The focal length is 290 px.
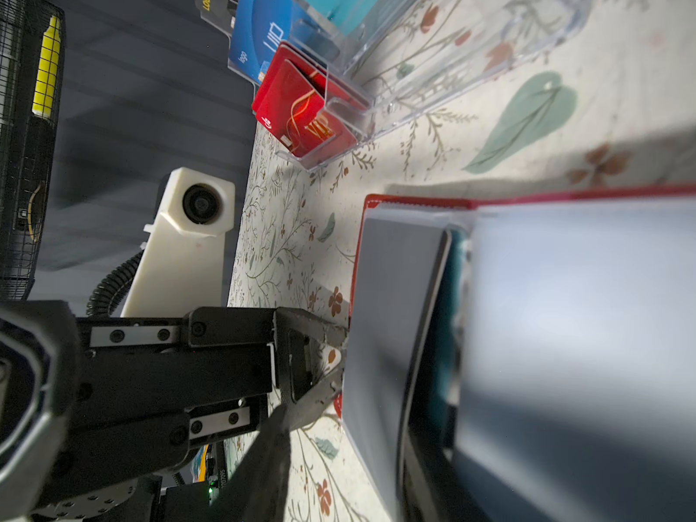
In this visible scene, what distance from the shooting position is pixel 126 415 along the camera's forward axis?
0.432 ft

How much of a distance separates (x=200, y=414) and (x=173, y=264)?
77 mm

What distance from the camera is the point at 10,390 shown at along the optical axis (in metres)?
0.093

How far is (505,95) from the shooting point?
0.301 ft

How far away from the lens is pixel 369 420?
0.110 metres

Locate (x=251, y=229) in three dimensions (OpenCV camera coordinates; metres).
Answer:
(-0.152, -0.048, 0.457)

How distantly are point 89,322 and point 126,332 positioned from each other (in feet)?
0.053

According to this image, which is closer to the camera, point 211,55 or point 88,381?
point 88,381

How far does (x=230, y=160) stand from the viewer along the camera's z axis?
1.955 feet

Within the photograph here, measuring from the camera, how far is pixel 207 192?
0.168 metres

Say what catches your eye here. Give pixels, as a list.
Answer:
- lifted sleeve (619,338)

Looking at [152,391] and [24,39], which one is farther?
[24,39]

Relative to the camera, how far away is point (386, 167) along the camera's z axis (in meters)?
0.146

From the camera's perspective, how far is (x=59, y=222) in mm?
490

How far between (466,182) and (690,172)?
0.052m

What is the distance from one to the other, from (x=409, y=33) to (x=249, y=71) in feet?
0.392

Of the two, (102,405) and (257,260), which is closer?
(102,405)

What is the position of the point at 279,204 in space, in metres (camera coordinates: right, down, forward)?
(-0.078, -0.060, 0.325)
